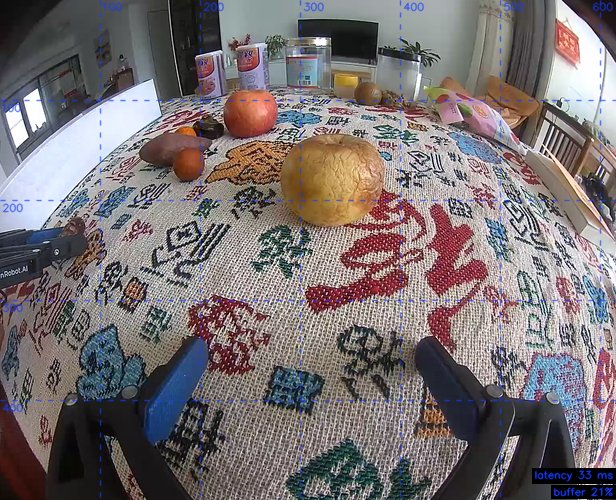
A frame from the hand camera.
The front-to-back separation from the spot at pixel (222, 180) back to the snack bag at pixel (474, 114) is 4 inches.
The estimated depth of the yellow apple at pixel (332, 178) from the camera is 5 inches.
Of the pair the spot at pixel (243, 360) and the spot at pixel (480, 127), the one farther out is the spot at pixel (480, 127).
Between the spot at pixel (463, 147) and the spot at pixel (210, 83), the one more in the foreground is the spot at pixel (463, 147).
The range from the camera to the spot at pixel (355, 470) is 3 inches.
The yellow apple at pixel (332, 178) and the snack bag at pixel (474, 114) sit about 15 inches from each other.
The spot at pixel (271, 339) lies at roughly 4 inches from the camera.
